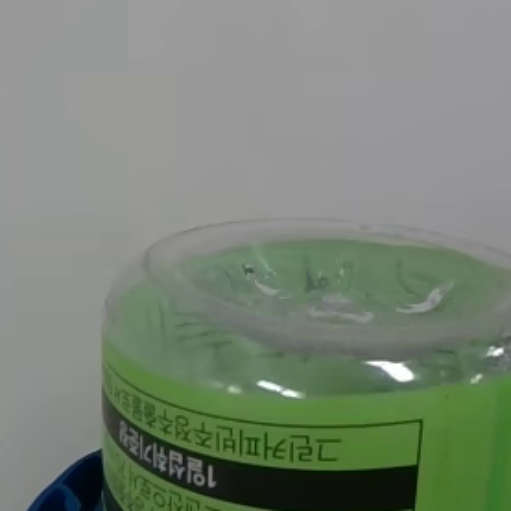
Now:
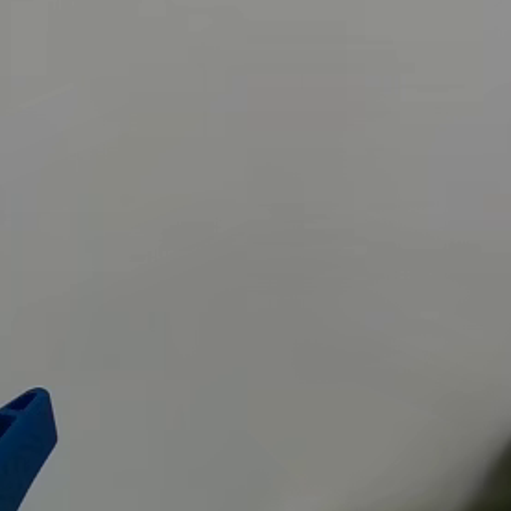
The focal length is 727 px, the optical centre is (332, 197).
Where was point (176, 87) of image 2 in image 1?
out of view
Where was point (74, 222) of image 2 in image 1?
out of view
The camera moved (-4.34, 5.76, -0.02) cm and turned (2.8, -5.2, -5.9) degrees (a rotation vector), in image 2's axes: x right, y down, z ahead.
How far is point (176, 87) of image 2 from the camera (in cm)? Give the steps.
Match in image 1: out of view, so can't triangulate
Depth by eye ≈ 25.3 cm
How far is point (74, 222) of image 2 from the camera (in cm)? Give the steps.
Match in image 1: out of view, so can't triangulate
Depth by eye ≈ 25.0 cm
